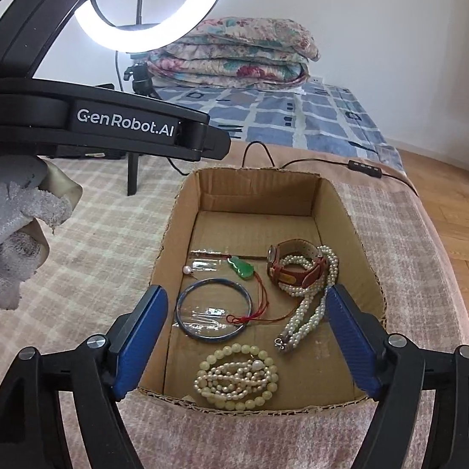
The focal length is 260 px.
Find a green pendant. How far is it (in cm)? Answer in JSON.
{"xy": [243, 269], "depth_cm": 26.6}
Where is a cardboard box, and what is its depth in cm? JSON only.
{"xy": [227, 211], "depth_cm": 34.1}
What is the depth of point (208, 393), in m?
0.161
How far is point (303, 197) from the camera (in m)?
0.331
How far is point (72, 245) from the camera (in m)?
0.282
